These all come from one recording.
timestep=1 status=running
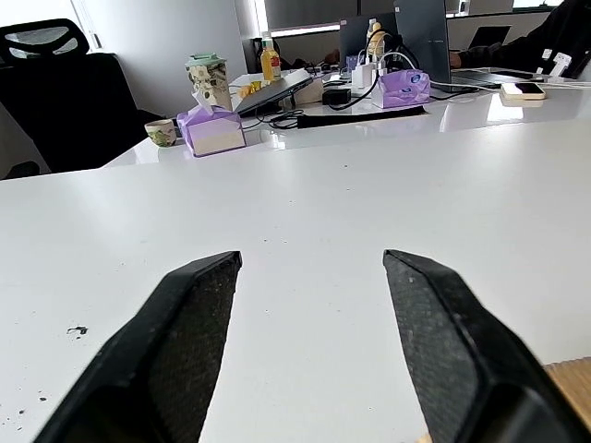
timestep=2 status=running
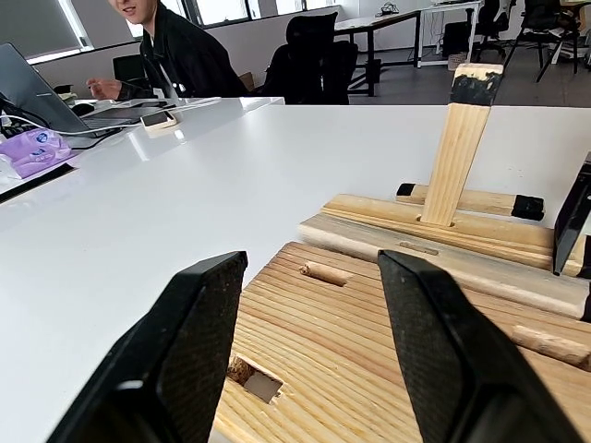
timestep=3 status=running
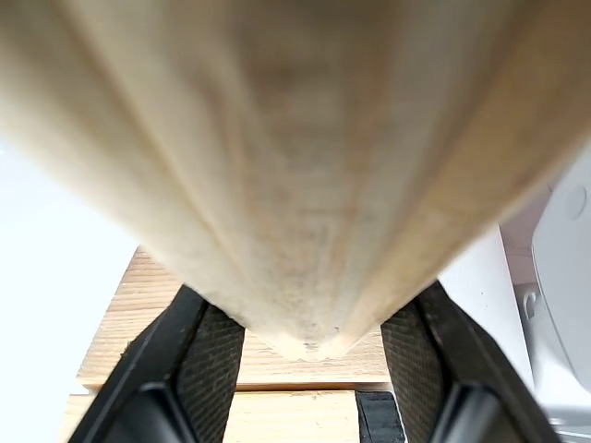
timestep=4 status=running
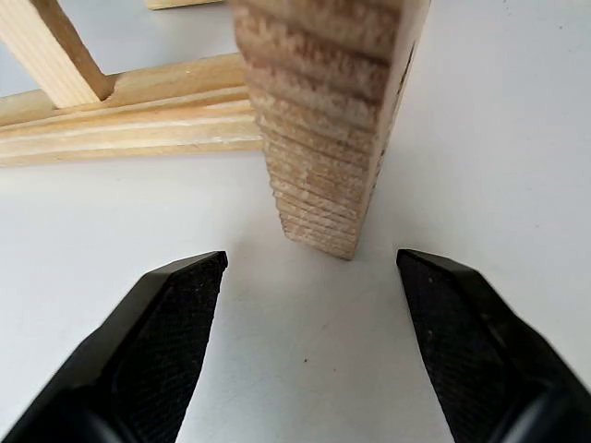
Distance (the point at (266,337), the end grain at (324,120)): 7 centimetres
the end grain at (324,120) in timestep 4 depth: 5 centimetres
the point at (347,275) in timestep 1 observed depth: 24 centimetres
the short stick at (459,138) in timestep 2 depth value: 21 centimetres
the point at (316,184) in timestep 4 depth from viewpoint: 7 centimetres
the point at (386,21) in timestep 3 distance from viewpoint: 3 centimetres
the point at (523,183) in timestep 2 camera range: 31 centimetres
